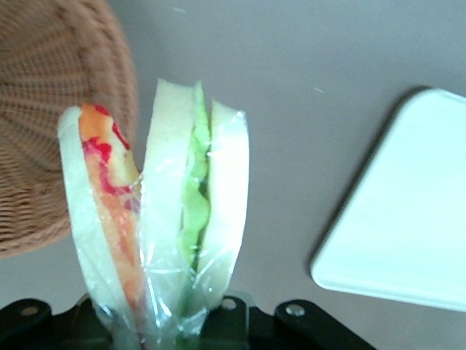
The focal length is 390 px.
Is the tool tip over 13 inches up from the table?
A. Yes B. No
B.

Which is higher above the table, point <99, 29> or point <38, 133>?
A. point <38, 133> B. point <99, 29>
B.

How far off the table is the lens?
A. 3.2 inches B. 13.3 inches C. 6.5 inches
B.

